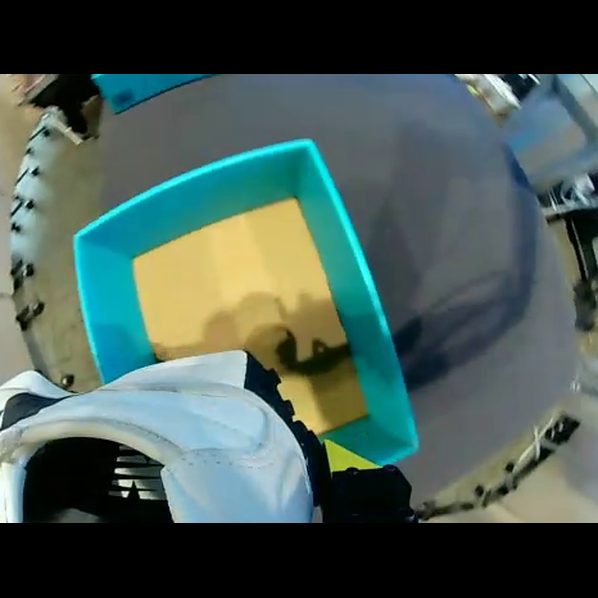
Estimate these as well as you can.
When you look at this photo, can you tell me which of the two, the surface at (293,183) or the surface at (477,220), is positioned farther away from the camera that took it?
The surface at (477,220).

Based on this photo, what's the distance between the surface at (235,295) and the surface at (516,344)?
548 mm.

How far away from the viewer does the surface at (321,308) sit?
390 mm.

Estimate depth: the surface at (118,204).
391 mm.

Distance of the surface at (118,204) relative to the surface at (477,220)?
676 mm.

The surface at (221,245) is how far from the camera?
389 mm.

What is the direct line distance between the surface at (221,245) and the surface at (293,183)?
137 mm.

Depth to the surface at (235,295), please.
381 mm.

